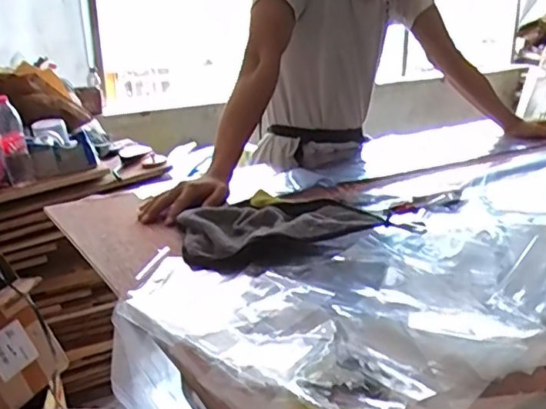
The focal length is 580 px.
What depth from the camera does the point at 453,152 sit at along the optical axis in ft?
4.659

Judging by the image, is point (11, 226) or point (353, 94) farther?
point (11, 226)

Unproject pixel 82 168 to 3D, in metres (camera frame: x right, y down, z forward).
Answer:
(-0.492, -0.092, 1.500)

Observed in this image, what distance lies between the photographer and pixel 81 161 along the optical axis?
58.48 inches

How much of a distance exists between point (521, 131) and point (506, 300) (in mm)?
838

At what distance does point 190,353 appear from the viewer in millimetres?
544

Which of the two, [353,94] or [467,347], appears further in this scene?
[353,94]

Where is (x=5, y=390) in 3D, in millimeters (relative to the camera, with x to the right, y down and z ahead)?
(-563, 390, 1223)

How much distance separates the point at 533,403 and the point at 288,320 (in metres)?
0.223

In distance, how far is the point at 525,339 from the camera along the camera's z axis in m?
0.533

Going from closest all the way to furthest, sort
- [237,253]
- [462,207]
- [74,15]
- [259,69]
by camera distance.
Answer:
[237,253] → [462,207] → [259,69] → [74,15]

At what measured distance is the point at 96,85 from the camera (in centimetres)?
236.9

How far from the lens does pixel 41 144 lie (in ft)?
4.833

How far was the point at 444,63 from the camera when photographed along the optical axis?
1309mm

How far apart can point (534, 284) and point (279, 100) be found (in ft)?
2.157

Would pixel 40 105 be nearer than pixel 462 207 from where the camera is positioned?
No

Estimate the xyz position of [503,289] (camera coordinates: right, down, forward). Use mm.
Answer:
(244, 90, 619)

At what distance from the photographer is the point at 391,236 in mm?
739

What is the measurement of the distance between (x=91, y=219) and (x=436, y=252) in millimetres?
540

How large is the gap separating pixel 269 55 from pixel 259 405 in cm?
72.2

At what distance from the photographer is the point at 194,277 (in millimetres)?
705

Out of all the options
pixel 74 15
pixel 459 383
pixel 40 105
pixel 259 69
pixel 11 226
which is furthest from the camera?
pixel 74 15

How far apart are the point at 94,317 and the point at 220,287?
1.100 meters
